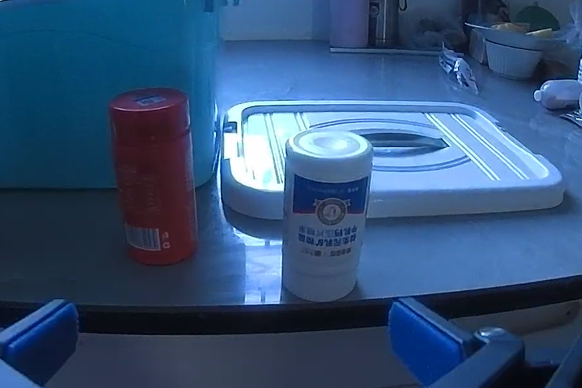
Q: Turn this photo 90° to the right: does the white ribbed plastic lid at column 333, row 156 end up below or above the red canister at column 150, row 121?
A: below
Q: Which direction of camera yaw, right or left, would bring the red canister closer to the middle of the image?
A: left
